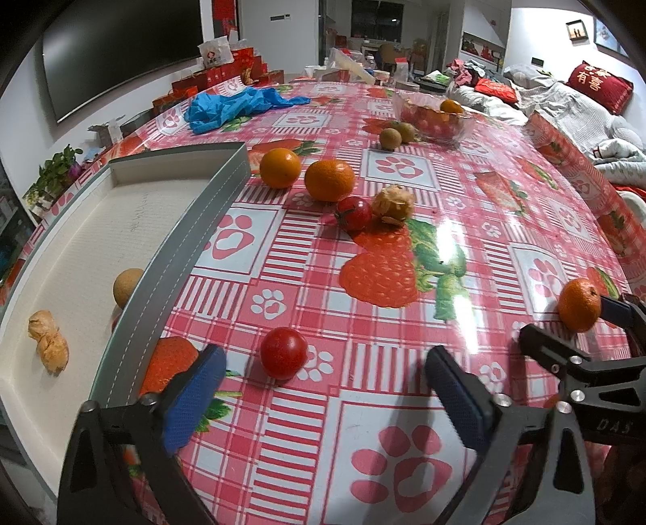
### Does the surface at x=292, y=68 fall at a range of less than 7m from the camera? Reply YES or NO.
YES.

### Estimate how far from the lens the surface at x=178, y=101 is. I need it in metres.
1.178m.

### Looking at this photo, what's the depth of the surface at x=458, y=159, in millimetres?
249mm.

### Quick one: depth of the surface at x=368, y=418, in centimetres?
9.7cm.

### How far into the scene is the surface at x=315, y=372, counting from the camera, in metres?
0.111m.

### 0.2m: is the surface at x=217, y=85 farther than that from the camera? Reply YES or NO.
YES.

